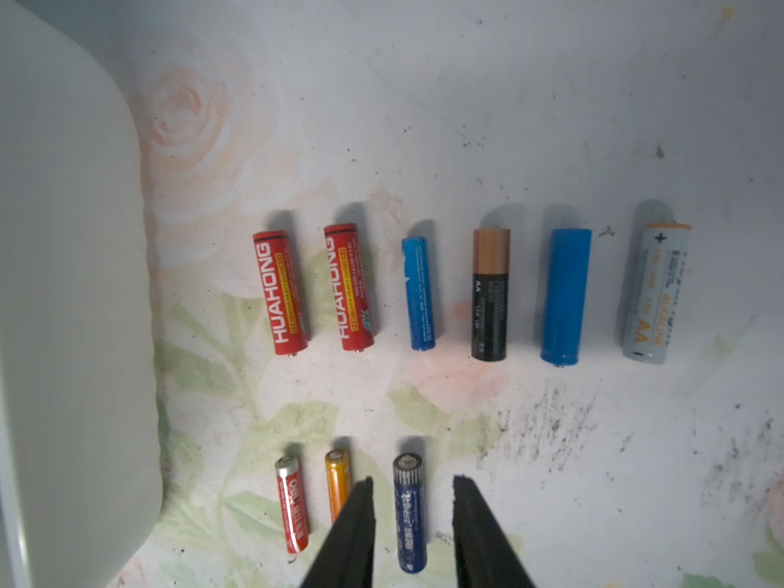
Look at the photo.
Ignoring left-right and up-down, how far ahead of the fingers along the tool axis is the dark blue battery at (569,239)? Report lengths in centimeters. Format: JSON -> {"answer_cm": 5.6}
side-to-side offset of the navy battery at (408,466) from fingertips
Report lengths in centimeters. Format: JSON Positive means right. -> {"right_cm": 0.2}
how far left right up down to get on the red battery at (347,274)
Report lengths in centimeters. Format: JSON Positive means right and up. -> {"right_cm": -2.3, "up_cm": 3.8}
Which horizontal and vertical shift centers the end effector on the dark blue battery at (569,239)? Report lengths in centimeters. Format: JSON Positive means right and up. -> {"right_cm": 6.1, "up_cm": 5.2}
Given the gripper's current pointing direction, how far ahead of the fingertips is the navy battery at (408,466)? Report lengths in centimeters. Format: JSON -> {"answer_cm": 3.8}
